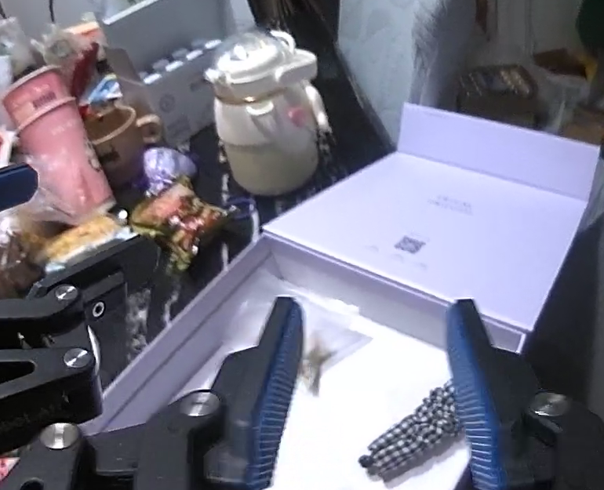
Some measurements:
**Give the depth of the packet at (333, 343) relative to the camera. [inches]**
Relative to the camera, the packet at (333, 343) sits at a depth of 14.5 inches.

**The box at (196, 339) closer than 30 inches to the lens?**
yes

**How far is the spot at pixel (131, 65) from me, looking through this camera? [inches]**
The image puts the spot at pixel (131, 65) at a depth of 21.5 inches.

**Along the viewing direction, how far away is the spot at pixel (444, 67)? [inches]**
The spot at pixel (444, 67) lies at roughly 18.5 inches from the camera.

